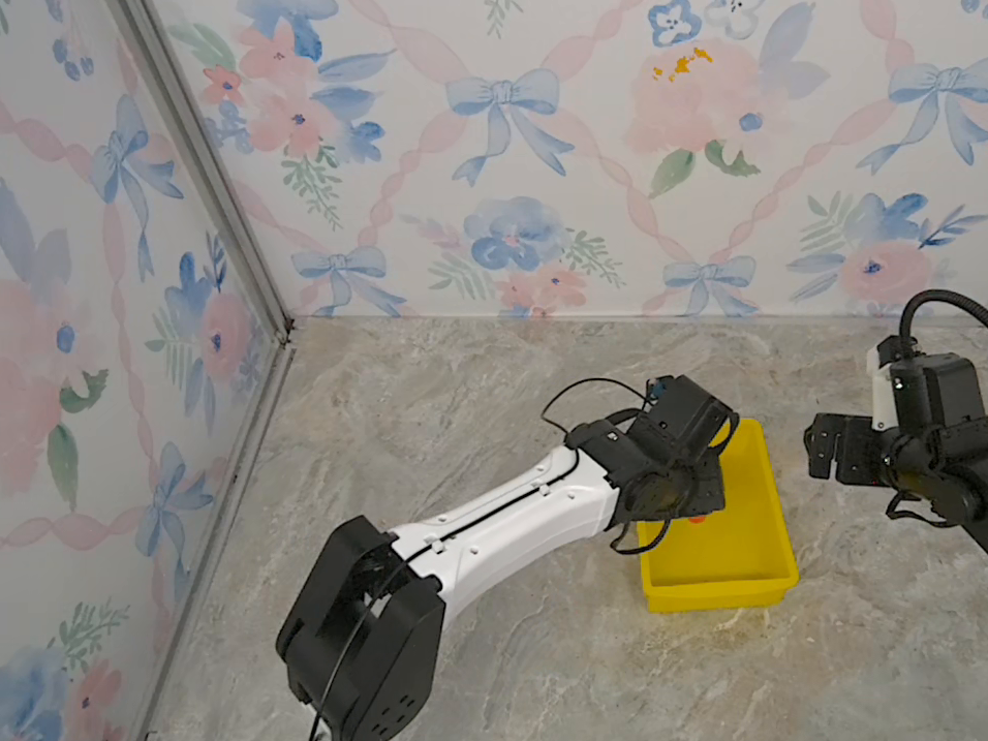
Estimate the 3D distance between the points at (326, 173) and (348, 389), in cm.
30.8
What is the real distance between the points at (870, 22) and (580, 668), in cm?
82.3
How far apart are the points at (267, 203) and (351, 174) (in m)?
0.14
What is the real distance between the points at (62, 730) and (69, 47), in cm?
69.0
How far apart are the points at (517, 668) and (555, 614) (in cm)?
7.8
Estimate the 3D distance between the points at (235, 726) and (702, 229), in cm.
87.1
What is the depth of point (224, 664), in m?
0.89
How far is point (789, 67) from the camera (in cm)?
94.2
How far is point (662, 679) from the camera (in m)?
0.88
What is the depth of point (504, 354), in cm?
118.9
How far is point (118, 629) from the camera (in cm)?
85.2
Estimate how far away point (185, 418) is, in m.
1.01
